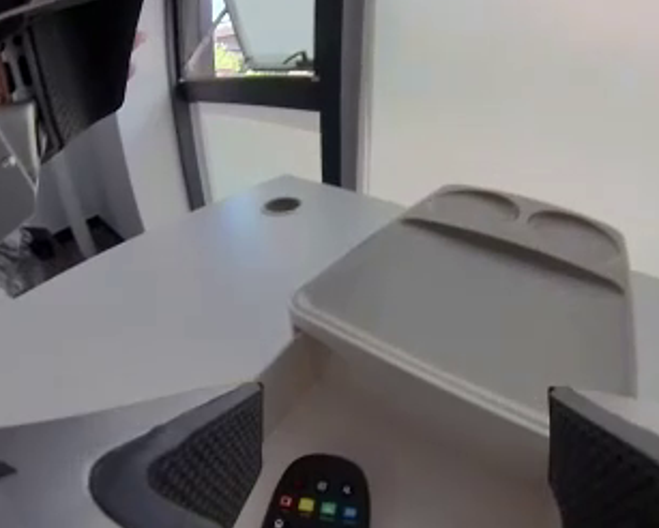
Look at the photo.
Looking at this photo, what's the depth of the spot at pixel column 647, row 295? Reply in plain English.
The distance from the camera to the spot at pixel column 647, row 295 is 0.255 m.
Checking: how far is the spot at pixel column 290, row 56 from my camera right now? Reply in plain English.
The depth of the spot at pixel column 290, row 56 is 1.165 m.
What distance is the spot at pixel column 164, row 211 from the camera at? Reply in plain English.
In this image, the depth of the spot at pixel column 164, row 211 is roughly 1.441 m.
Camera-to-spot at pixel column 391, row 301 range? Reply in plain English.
Looking through the camera, the spot at pixel column 391, row 301 is about 0.183 m away.
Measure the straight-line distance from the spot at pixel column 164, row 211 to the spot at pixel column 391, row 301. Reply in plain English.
The 3D distance between the spot at pixel column 164, row 211 and the spot at pixel column 391, row 301 comes to 1.508 m.
